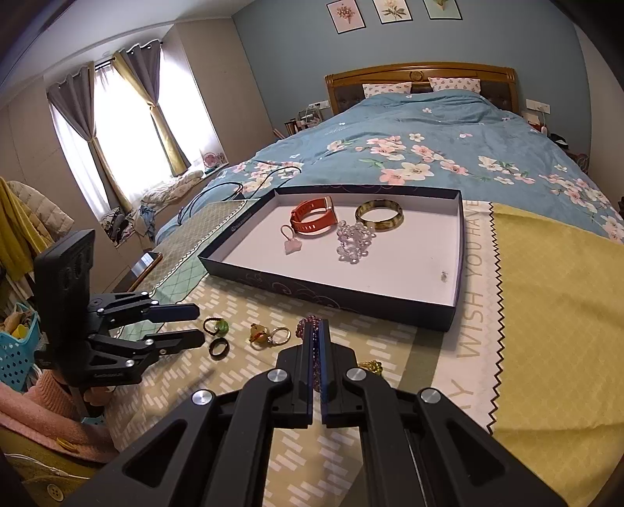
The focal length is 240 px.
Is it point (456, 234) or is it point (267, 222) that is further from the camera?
point (267, 222)

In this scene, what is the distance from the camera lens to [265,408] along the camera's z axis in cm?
6.2

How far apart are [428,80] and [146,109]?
2728 mm

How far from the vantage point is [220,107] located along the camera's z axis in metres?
1.985

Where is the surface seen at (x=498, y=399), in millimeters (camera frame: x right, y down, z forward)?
(125, 88, 108)

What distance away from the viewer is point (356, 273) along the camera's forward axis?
0.778ft

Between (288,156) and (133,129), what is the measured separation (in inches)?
78.52

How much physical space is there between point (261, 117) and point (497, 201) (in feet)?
9.518

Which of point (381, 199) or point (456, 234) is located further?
point (381, 199)

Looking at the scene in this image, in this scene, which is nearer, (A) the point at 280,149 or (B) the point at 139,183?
(A) the point at 280,149

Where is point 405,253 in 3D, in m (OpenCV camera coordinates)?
(0.096, -0.017, 0.238)

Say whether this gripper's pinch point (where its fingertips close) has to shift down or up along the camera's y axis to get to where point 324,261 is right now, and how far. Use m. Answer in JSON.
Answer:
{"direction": "up", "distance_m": 0.046}

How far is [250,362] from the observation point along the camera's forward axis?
192mm

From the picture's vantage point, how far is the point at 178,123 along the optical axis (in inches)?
76.46

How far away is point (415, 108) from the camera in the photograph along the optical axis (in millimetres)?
1272

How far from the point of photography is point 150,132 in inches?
69.99

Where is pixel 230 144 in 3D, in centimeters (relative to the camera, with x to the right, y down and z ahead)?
(-90.5, -136.9, 225.6)

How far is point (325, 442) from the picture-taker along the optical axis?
0.129 m

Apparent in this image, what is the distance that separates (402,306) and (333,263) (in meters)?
0.107

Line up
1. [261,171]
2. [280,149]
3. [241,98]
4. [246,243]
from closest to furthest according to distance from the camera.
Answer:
[246,243]
[261,171]
[280,149]
[241,98]

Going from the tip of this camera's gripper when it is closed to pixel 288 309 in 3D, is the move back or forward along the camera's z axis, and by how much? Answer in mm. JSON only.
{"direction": "forward", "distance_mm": 98}

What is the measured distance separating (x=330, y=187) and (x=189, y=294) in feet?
0.833

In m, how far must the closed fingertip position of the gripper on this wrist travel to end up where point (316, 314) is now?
0.085

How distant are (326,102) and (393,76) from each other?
2.669 feet

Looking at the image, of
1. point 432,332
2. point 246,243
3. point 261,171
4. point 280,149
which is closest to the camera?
point 432,332

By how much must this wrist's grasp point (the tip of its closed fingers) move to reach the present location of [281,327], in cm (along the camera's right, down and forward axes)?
(-3.0, 1.5, 8.4)

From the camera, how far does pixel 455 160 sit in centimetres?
59.9
